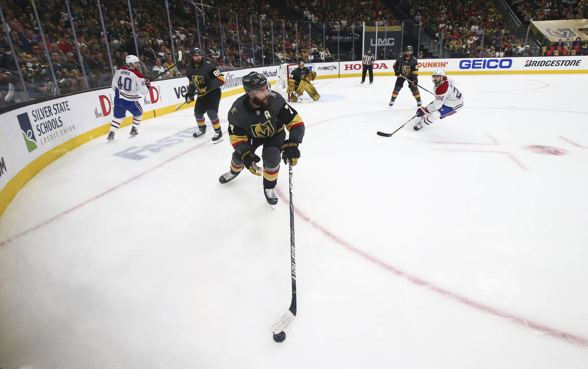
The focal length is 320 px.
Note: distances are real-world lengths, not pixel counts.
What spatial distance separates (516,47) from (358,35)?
6721 mm

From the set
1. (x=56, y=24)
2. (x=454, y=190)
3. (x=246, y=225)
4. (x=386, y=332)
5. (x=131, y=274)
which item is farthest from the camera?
(x=56, y=24)

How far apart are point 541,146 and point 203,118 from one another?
16.4 feet

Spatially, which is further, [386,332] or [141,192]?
[141,192]

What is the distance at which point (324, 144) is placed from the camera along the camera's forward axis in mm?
4879

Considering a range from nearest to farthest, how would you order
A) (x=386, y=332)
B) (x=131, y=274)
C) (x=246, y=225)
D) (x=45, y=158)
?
(x=386, y=332)
(x=131, y=274)
(x=246, y=225)
(x=45, y=158)

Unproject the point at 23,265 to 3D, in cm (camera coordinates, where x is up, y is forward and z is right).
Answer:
(-56, 220, -188)

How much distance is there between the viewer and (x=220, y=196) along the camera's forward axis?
3191mm

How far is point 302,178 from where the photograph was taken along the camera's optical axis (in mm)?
3574

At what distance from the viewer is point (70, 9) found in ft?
19.0

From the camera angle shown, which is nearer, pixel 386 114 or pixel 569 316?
pixel 569 316

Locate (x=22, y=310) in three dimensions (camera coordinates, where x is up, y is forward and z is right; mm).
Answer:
(-718, 1806, -1544)

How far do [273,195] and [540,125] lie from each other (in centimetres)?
505

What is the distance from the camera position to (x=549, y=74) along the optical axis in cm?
1234

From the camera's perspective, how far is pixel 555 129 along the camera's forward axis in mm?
5055

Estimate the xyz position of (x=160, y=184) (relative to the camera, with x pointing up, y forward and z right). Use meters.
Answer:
(0.00, 3.50, -1.47)

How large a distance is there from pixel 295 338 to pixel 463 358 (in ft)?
2.57

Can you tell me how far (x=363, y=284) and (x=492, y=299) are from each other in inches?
28.2

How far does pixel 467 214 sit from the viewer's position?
2695mm

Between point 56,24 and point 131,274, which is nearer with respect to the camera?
point 131,274

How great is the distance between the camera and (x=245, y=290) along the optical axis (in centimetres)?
192

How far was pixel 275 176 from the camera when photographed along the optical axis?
288cm

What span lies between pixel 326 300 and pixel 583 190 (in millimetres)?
2935
